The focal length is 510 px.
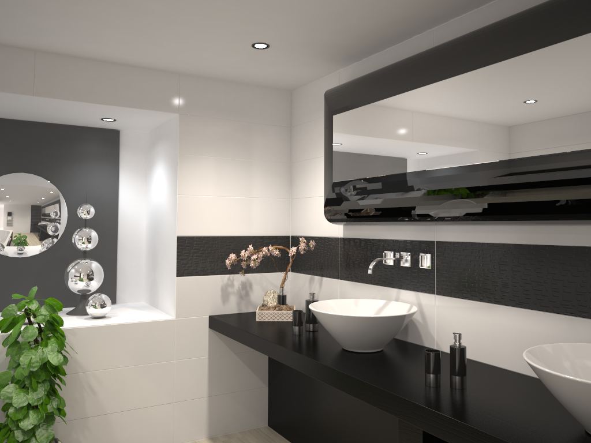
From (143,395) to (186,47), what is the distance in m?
2.23

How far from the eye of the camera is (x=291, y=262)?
3.54m

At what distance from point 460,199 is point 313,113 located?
5.63 ft

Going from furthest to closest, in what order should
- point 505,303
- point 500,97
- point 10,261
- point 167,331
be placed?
point 10,261, point 167,331, point 505,303, point 500,97

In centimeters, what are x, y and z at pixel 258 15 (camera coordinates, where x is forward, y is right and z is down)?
(256, -19, -95)

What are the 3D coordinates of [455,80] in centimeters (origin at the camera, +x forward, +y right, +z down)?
(223, 69, -54)

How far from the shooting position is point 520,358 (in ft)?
7.24

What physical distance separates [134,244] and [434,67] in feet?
9.31

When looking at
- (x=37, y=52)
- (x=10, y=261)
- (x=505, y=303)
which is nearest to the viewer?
(x=505, y=303)

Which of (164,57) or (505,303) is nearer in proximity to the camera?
(505,303)

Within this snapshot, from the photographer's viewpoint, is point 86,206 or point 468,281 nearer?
point 468,281

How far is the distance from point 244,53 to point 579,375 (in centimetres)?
241

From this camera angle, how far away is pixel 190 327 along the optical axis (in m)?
3.52

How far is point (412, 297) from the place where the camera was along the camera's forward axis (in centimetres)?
278

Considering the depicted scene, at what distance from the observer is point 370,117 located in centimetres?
273

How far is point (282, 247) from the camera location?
139 inches

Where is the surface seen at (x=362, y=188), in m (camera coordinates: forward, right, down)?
(2.78, 0.36, -0.09)

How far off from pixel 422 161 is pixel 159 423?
2.44 m

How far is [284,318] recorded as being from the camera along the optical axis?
341 centimetres

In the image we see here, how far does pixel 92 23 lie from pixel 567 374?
2.68 metres

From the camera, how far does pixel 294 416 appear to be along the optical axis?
3.46 m

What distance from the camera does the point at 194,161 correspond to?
3.57 meters

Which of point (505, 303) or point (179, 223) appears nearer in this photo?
point (505, 303)
